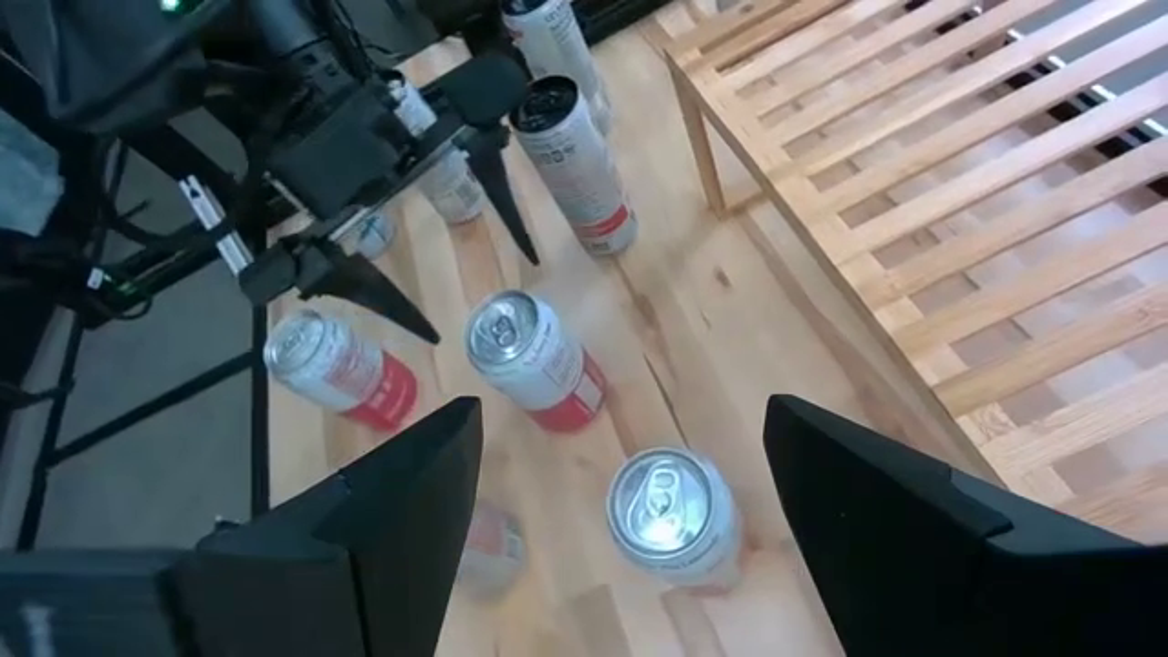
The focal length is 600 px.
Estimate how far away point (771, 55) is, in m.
0.345
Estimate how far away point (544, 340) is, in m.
0.377
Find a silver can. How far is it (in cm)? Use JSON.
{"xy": [448, 183], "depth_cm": 57.4}
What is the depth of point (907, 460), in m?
0.077
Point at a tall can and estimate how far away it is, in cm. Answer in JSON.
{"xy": [676, 519], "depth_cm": 28.8}
